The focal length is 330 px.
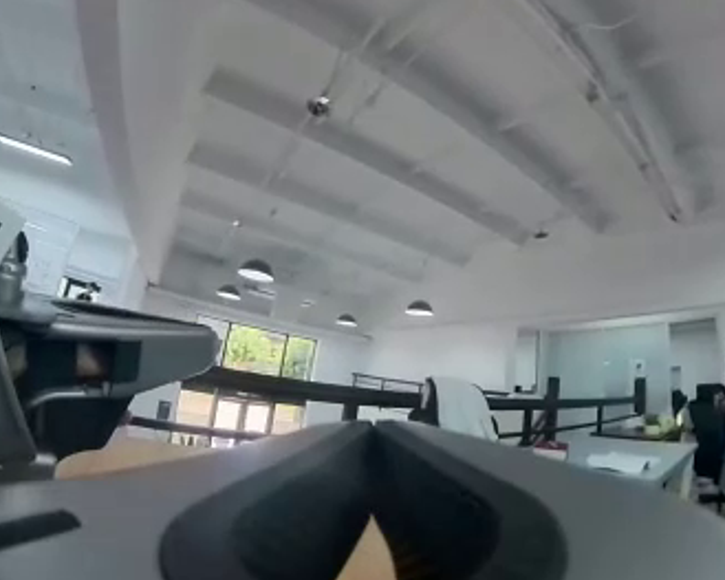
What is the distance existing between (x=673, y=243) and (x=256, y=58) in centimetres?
535.2

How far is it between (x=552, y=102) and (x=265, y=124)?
310.0 centimetres

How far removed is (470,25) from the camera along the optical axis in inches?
77.74

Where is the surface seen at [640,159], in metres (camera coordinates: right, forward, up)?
(2.721, 2.505, 1.225)

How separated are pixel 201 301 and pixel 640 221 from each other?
725.9 centimetres

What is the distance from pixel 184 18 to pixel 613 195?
4.777 meters

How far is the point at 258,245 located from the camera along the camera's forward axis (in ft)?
19.821

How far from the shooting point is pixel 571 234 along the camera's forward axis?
454.0 cm

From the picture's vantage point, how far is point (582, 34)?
1624 millimetres

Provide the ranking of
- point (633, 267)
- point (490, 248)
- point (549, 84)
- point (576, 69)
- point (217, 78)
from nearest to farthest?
point (576, 69), point (549, 84), point (217, 78), point (633, 267), point (490, 248)

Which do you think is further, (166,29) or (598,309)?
(598,309)

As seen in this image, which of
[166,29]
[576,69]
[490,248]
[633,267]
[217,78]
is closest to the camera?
[166,29]

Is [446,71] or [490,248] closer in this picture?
[446,71]

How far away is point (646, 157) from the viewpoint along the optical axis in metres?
2.427

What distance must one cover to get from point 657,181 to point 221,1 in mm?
4478

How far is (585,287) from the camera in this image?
419.9 cm

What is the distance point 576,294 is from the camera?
4.280 m

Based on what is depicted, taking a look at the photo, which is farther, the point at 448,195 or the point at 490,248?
the point at 490,248

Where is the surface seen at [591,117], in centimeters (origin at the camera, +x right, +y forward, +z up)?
(215.7, 248.3, 158.3)

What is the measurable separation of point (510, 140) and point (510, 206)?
5.018 ft

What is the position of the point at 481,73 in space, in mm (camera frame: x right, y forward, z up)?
(1021, 2407, 1845)

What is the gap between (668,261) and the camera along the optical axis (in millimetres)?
3297

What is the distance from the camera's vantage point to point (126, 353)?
11.4cm
